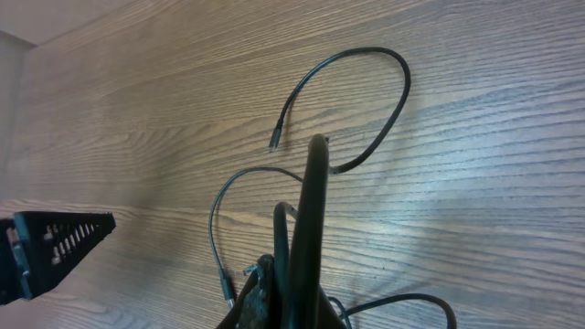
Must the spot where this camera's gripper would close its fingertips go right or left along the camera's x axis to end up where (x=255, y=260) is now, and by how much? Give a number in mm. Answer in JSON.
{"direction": "left", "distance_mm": 41}

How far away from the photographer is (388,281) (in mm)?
280

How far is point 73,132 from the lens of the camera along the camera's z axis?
23.18 inches

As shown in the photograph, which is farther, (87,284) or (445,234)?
(87,284)

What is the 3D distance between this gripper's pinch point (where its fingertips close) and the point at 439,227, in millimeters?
219

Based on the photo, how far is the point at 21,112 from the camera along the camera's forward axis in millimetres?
719

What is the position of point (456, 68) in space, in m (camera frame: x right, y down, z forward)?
(0.156, -0.088, 0.277)

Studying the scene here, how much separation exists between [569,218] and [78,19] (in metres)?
0.834

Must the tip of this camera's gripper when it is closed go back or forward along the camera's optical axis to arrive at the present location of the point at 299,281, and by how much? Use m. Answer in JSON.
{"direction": "back", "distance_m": 0.024}

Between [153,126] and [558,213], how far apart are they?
0.503 metres

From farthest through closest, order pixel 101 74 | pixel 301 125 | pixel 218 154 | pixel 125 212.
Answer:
pixel 101 74 > pixel 125 212 > pixel 218 154 > pixel 301 125

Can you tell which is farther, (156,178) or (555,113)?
(156,178)

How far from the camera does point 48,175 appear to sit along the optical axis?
0.613 m

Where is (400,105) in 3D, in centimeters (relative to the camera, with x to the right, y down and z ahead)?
(11.0, -5.7, 29.5)

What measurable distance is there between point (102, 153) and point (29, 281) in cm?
34.7

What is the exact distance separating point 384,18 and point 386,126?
12.0 cm

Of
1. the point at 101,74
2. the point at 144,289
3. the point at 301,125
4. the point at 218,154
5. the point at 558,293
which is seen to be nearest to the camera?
the point at 558,293

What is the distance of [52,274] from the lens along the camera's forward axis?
23.7 cm

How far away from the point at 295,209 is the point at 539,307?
0.222 metres

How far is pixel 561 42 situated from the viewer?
24.3cm

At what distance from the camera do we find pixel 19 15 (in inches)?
24.28

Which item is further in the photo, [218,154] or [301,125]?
[218,154]

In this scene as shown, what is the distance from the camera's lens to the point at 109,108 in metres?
0.541

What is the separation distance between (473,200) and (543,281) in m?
0.075

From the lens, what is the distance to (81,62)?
61.4cm

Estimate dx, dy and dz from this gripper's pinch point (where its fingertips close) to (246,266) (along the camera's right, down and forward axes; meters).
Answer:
(-0.052, 0.090, 0.261)

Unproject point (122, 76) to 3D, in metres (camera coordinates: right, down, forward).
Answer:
(-0.303, -0.157, 0.534)
